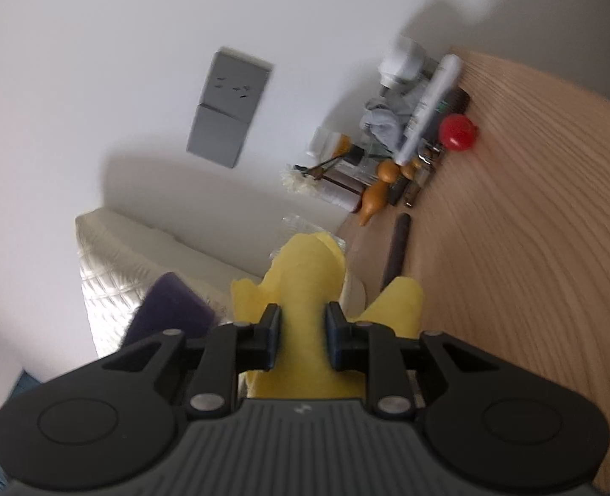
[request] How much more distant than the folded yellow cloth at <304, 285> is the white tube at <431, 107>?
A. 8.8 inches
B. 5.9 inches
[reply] B
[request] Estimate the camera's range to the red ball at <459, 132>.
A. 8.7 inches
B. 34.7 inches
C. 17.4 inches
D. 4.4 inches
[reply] A
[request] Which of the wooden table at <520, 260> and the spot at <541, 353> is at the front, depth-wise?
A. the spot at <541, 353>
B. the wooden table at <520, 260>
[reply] A
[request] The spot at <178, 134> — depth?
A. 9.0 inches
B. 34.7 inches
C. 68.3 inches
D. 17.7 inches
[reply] D
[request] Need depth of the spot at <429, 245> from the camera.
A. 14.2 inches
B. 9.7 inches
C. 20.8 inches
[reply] B
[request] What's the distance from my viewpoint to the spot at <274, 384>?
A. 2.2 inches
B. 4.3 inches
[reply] B
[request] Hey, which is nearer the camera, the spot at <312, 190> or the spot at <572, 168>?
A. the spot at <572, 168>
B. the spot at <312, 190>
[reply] A
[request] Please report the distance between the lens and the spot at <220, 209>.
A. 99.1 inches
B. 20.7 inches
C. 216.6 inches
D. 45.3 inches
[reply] B
